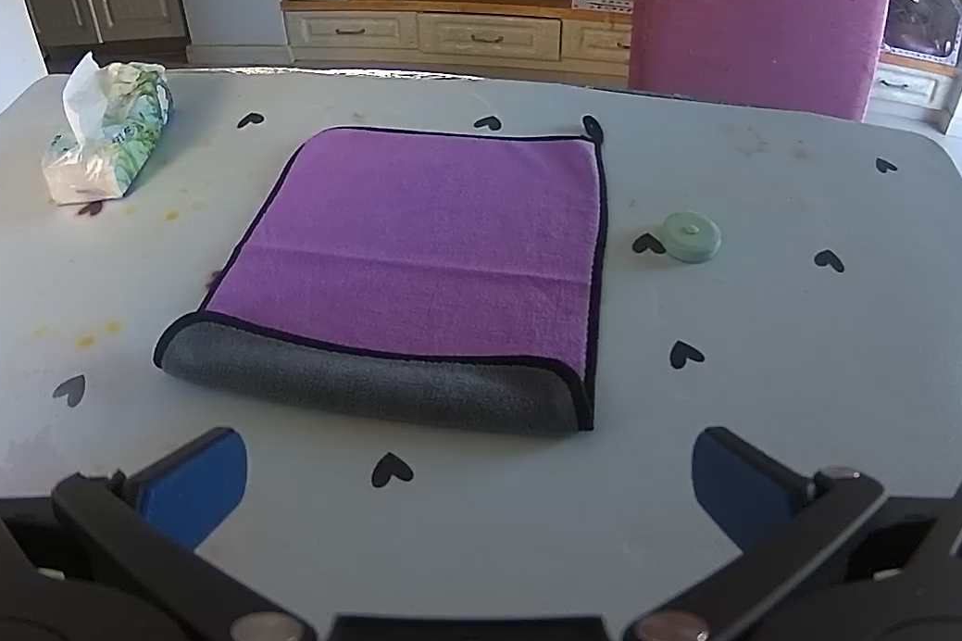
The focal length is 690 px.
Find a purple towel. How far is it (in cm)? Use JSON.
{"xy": [411, 277], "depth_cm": 51.5}
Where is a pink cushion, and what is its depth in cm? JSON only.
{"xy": [761, 2], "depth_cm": 169.8}
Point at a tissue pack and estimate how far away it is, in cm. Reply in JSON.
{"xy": [118, 106], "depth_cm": 62.2}
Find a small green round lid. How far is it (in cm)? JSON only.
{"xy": [689, 235], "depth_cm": 53.1}
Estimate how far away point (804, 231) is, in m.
0.55
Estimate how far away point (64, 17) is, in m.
2.43
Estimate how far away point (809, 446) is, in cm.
39.6
